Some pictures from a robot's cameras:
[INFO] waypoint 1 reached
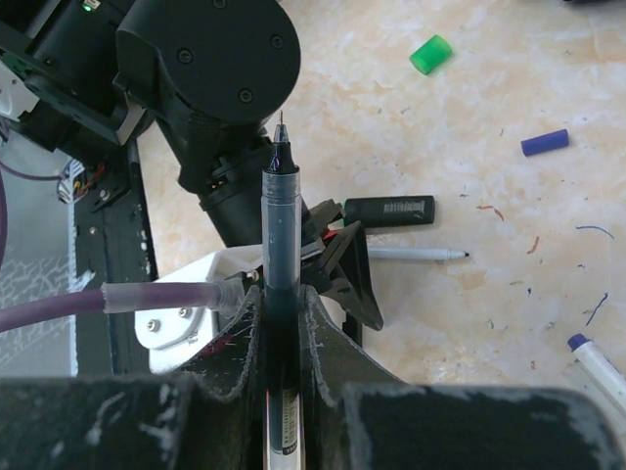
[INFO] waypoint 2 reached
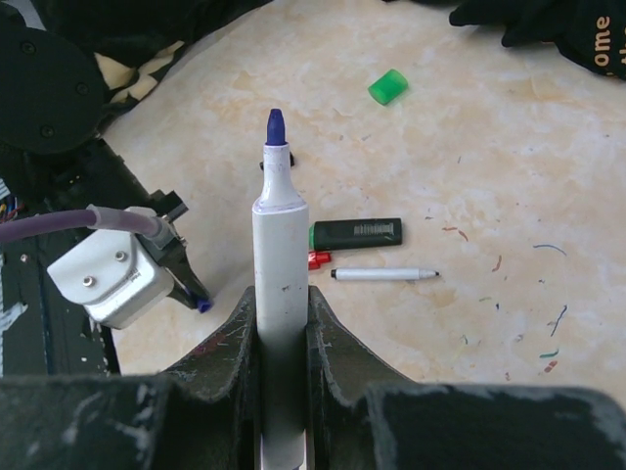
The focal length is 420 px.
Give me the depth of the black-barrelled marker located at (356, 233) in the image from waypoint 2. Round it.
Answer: 35 cm
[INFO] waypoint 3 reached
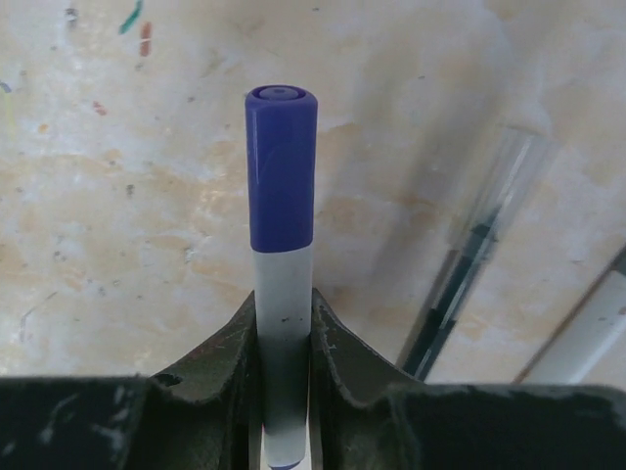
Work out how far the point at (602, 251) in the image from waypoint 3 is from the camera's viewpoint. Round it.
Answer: 14 cm
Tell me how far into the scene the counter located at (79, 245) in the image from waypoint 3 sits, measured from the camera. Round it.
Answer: 15 cm
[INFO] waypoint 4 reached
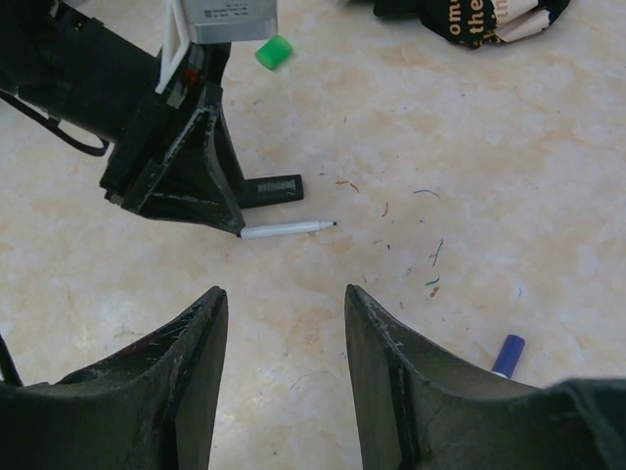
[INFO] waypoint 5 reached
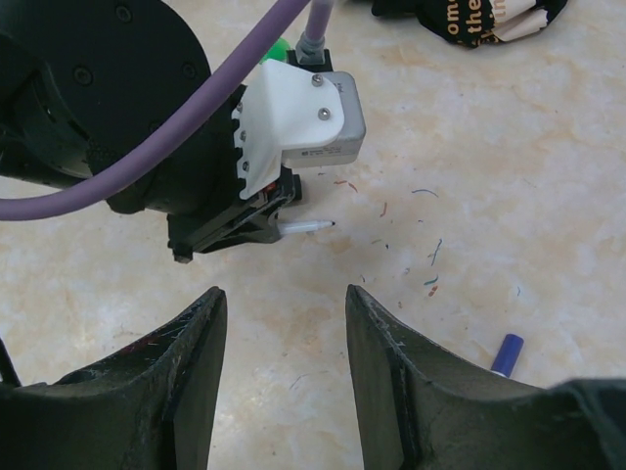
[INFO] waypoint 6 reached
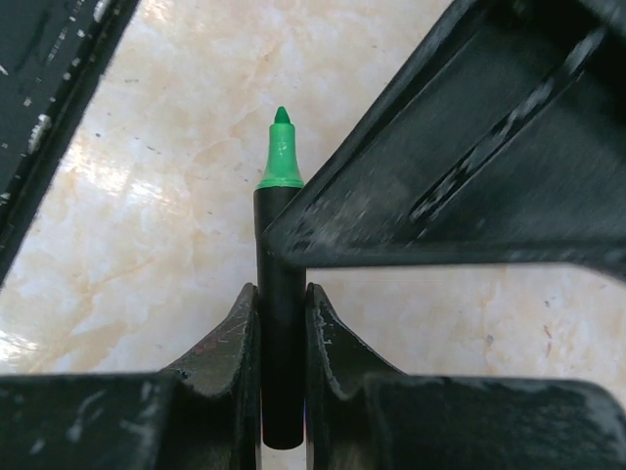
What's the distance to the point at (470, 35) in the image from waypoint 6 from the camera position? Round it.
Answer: 9 cm
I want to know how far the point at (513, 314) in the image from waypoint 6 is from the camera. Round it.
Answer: 29 cm
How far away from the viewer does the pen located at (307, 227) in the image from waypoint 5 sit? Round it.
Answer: 36 cm
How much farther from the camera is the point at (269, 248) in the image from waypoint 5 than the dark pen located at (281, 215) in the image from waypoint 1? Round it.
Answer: 25 cm
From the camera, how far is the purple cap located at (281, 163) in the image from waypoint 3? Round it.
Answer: 8 cm
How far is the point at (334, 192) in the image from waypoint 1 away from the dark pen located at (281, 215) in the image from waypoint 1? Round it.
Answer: 30 cm
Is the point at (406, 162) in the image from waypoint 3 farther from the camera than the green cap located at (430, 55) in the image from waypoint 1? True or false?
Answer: false
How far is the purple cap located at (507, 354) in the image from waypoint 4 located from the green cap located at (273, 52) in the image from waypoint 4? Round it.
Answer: 35 cm
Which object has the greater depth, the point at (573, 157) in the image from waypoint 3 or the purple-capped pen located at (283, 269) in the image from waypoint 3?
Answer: the point at (573, 157) in the image from waypoint 3
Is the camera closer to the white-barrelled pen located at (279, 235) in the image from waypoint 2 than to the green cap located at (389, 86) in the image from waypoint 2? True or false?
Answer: true
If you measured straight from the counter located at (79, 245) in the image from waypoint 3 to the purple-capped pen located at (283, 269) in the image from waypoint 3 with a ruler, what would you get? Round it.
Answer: 10 cm
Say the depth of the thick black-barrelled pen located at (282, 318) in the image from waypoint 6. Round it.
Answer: 12 cm
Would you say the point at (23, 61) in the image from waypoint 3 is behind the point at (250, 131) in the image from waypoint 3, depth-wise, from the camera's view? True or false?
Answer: true
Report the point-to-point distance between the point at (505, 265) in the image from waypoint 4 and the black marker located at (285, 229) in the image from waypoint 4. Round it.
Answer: 18 cm
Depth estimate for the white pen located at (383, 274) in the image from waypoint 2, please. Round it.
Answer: 34 cm
